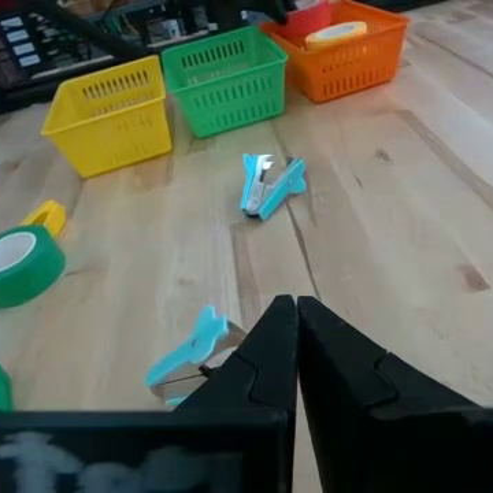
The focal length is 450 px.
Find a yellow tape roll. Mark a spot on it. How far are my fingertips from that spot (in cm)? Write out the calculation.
Where the fingertips would meet: pixel (305, 319), depth ≈ 10.9 cm
Yellow tape roll: pixel (344, 32), depth ≈ 43.5 cm
Ahead = object depth − fingertip depth = 43.5 − 10.9 = 32.6 cm
Right of the fingertips ≈ 7.0 cm
Down from the fingertips ≈ -22.5 cm
Total distance = √(ahead² + right² + down²) = √(32.6² + 7.0² + (-22.5)²) = 40.2 cm
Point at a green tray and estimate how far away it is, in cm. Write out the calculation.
Position in the image: (244, 76)
Opposite edges: (176, 96), (285, 64)
Size in the image = √((285 − 176)² + (96 − 64)²) = 114 px
Actual size ≈ 10.1 cm
Distance from the camera = focal length × actual size ÷ size in the image = 450 × 10.1 ÷ 114 = 39.9 cm
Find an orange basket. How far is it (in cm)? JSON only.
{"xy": [336, 70], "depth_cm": 41.6}
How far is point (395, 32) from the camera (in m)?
0.408
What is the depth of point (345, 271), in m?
0.258
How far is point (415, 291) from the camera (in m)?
0.237
